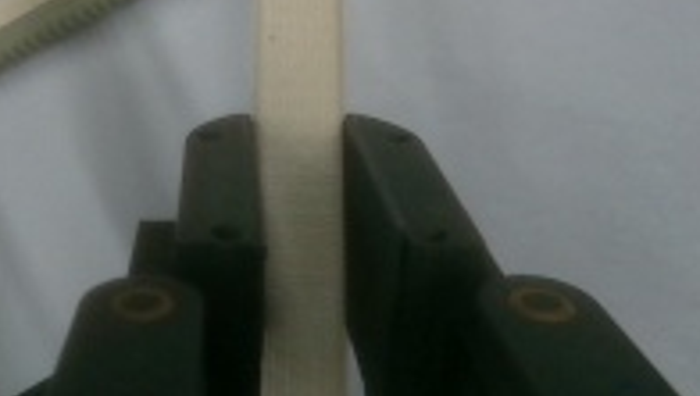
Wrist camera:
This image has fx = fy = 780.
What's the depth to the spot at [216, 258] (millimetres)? 72 millimetres
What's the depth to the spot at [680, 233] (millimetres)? 137 millimetres
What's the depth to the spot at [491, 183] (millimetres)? 138 millimetres
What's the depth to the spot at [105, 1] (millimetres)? 136 millimetres
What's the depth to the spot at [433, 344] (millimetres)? 77 millimetres
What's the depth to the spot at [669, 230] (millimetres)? 137 millimetres
